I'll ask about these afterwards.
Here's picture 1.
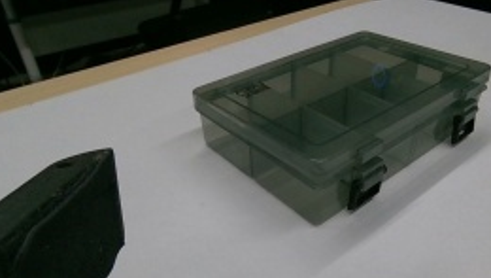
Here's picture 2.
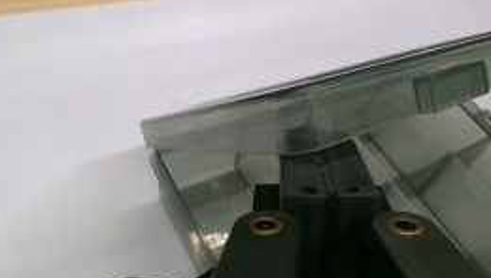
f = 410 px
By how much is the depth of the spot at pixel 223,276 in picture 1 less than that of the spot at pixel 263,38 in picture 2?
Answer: 10.2 centimetres
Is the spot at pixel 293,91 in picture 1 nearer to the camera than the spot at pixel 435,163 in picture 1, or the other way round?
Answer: the spot at pixel 435,163 in picture 1
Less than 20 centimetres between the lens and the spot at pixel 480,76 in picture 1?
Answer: no
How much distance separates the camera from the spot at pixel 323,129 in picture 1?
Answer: 27.2 centimetres
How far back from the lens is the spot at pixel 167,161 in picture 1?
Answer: 31.7 centimetres
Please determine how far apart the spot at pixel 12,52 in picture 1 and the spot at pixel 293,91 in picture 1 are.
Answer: 171.9 centimetres
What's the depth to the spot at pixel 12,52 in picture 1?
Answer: 175.0 centimetres
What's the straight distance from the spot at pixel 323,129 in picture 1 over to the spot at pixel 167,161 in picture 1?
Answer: 12.2 centimetres
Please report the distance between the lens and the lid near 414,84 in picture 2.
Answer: 8.9 centimetres
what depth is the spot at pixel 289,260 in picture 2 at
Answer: 6.5 centimetres
